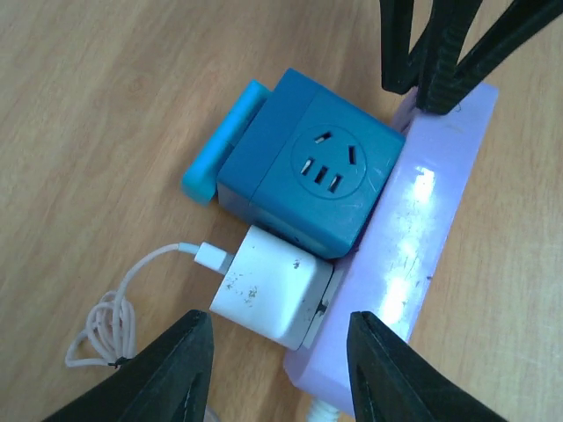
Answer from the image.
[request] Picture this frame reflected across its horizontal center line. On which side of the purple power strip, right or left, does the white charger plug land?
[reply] left
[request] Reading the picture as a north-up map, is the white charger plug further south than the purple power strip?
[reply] yes
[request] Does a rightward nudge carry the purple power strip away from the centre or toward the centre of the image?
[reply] away from the centre
